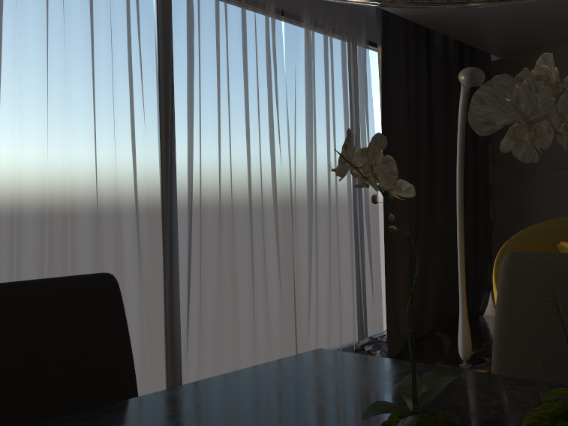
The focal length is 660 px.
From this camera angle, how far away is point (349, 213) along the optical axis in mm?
4998

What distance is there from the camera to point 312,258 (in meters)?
4.71

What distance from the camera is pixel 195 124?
154 inches

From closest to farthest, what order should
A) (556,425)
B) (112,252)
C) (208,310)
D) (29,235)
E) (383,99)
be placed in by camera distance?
(556,425)
(29,235)
(112,252)
(208,310)
(383,99)

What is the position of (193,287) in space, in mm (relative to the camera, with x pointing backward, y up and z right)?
(-3881, -426, -515)

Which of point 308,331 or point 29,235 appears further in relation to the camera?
point 308,331

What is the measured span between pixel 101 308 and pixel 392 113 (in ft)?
12.3

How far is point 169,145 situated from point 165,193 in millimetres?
266

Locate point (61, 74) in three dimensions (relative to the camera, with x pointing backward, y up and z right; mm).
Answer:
(-3261, 664, -1053)

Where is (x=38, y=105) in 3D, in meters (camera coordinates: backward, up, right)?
(-3.15, 0.50, -1.12)

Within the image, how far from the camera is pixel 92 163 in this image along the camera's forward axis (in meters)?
3.34

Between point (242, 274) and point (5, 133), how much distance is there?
1648 millimetres

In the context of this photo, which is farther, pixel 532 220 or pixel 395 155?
pixel 532 220

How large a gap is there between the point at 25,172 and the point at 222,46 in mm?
1483

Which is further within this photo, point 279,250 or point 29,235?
point 279,250

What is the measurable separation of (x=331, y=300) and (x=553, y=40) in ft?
9.78

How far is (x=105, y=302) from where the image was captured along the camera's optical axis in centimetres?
154

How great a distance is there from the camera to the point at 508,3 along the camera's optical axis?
1.01m

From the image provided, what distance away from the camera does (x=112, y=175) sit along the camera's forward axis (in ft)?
11.4

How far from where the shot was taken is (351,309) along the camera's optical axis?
5.00 metres

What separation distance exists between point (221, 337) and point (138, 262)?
808 mm

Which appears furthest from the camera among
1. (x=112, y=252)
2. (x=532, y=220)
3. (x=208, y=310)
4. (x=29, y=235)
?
(x=532, y=220)

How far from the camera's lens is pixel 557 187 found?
5691mm
